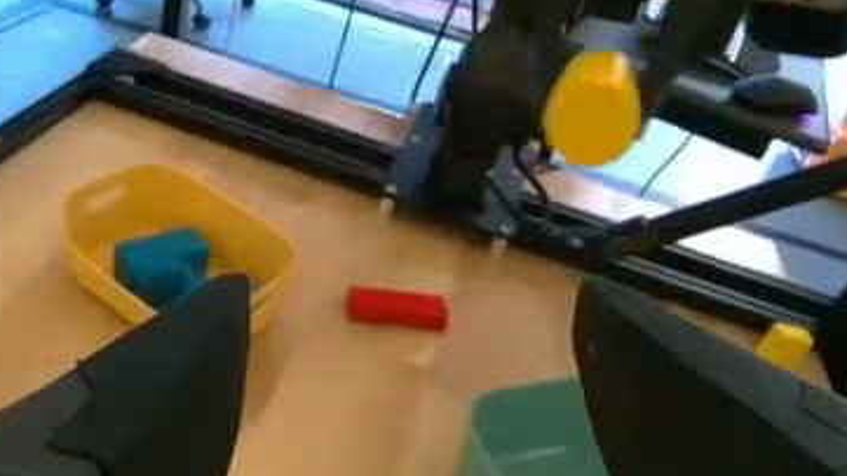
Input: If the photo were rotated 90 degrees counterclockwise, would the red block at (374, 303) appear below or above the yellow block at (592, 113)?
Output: Below
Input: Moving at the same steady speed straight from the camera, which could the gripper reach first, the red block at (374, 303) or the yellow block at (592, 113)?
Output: The yellow block
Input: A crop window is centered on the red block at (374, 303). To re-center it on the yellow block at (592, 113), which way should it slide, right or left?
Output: Right
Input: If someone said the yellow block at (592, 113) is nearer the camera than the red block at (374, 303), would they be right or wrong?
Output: Right
